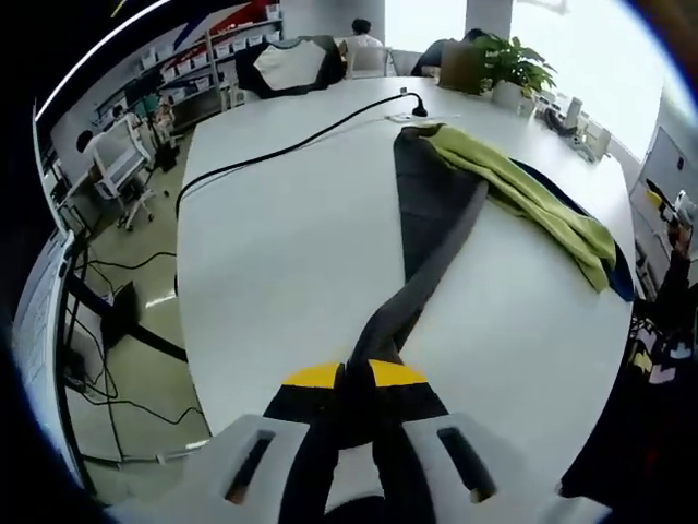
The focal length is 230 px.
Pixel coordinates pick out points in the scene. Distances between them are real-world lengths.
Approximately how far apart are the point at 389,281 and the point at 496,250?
12.6 centimetres

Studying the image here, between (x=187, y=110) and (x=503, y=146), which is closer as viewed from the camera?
(x=503, y=146)

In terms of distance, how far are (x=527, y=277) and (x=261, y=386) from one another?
267mm

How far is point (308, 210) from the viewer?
0.253 meters

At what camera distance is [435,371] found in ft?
0.486

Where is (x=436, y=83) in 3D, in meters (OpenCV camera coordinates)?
(0.366, -0.810, 0.781)

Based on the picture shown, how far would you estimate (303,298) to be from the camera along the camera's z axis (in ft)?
0.616

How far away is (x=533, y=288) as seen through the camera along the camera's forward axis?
184 mm

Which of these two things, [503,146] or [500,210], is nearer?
[500,210]

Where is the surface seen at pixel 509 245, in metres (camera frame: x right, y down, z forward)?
(0.173, -0.016, 0.218)

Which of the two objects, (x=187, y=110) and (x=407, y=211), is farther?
(x=187, y=110)

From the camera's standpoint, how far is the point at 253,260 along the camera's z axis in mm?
213

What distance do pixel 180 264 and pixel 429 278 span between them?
270mm

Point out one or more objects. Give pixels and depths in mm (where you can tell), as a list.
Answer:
- white table (284, 240): 227 mm
- black cable (284, 151)
- garment (431, 235): 222 mm

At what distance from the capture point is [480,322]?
0.169 metres

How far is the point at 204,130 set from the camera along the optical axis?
0.529m

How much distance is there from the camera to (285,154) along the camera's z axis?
1.127 feet

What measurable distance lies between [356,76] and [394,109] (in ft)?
7.038
